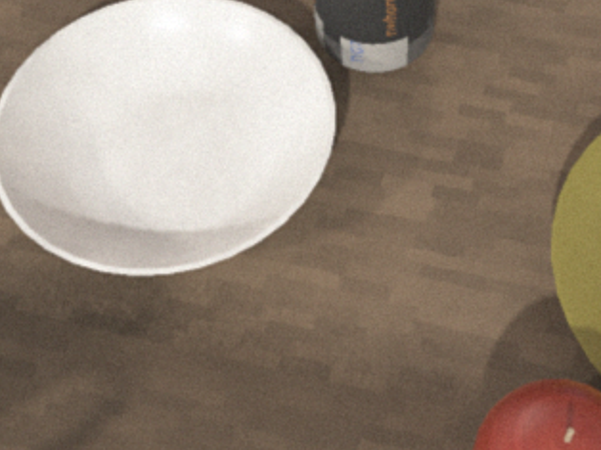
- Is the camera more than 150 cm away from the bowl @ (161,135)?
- no
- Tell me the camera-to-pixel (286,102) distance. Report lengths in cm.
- 60.0 cm
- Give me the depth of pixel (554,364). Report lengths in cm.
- 52.5 cm
